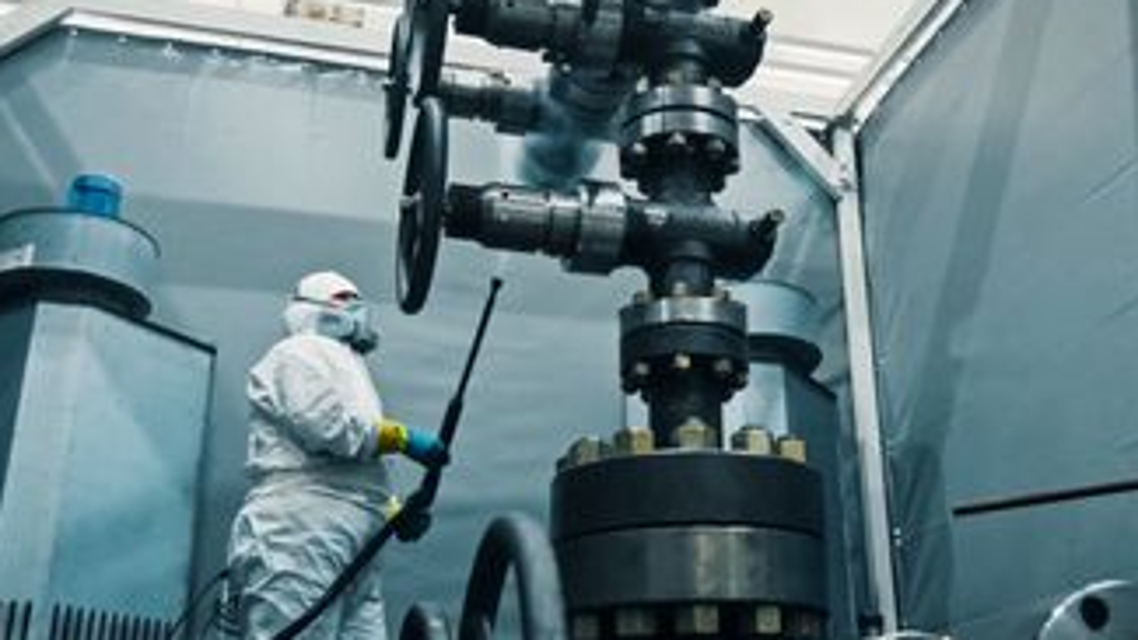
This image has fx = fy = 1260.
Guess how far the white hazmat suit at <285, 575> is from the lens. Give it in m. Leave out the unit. 3.743
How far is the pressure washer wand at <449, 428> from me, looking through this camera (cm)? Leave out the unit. 344.0
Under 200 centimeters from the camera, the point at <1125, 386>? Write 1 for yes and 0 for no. 0
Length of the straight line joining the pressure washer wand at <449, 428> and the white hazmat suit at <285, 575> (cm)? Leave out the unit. 73.0
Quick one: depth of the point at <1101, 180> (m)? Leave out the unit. 3.736
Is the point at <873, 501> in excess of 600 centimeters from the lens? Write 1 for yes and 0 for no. 0
